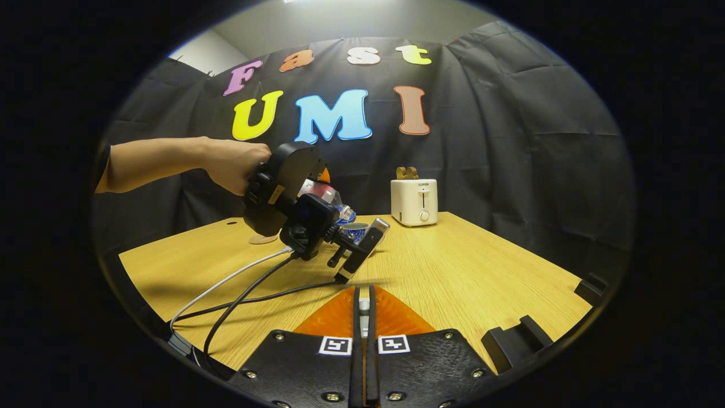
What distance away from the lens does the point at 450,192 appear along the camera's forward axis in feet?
2.454

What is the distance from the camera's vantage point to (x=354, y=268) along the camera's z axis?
22.3cm

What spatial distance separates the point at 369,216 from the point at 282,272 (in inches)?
19.85

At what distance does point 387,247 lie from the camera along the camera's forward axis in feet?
1.302

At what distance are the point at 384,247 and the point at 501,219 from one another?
0.538 m

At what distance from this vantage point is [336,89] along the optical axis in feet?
2.296

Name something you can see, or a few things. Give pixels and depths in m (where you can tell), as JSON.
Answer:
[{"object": "teapot", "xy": [355, 230], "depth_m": 0.351}, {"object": "toaster", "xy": [414, 203], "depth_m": 0.533}, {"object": "coaster", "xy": [263, 239]}, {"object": "bottle", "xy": [328, 198]}]

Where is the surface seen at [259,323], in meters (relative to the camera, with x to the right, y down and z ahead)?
(-0.121, 0.156, 0.141)

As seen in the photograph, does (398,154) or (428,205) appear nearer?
(428,205)

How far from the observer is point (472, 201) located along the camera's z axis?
2.241ft

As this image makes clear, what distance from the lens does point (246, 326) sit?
13.0 cm

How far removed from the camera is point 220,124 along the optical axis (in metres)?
0.693

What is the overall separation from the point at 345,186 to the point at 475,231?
531 millimetres

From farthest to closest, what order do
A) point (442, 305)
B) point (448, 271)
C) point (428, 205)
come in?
1. point (428, 205)
2. point (448, 271)
3. point (442, 305)

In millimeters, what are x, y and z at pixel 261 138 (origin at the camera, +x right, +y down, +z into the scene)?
(-482, -356, 725)

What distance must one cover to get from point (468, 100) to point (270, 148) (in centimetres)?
97.6

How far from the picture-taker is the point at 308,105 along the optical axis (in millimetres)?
709

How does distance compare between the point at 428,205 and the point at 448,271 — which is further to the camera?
the point at 428,205
